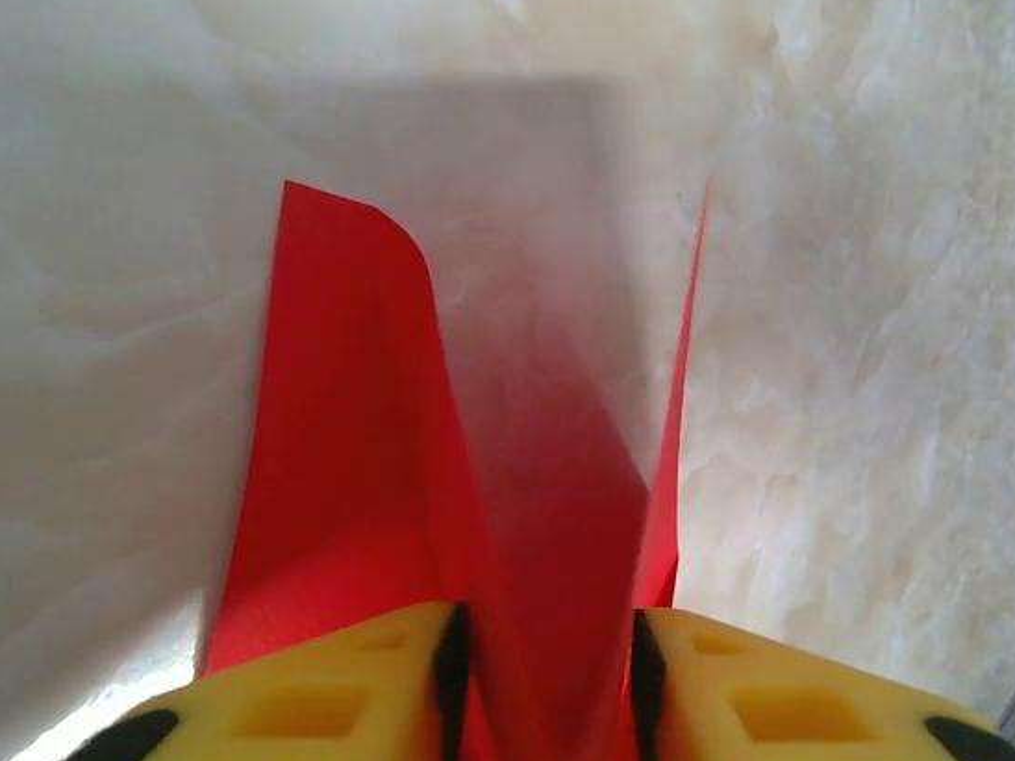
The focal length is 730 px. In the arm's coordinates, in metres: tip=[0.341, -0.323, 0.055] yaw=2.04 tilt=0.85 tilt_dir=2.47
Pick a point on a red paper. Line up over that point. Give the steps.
Red paper: pixel (365, 521)
Where the gripper would land: (394, 563)
Gap right in the image ≈ -0.004 m
Gap up in the image ≈ 0.009 m
Image right, in the arm's axes = (cos(yaw), sin(yaw)) = (cos(2.04), sin(2.04)) = (-0.452, 0.892)
Image up, in the arm's axes = (-sin(yaw), cos(yaw)) = (-0.892, -0.452)
Move = gap right × image right + gap up × image up = -0.004 × (-0.452, 0.892) + 0.009 × (-0.892, -0.452) = (-0.006, -0.008) m
Target = tip + move = (0.341, -0.323) + (-0.006, -0.008) = (0.335, -0.331) m
Distance to move = √((-0.006)² + (-0.008)²) = 0.010 m
Lined up before the move (within 0.02 m)? 0.010 < 0.02, so yes
